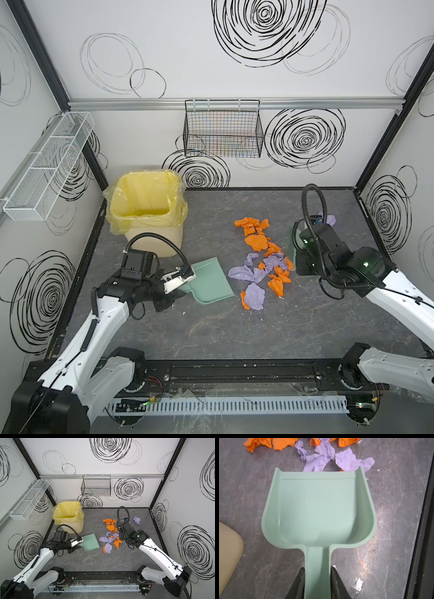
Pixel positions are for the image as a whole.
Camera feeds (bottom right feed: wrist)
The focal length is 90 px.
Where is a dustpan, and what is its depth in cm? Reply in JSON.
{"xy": [318, 504], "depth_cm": 14.0}
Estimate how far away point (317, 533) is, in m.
0.130
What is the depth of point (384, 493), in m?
0.222
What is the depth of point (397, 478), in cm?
22.7
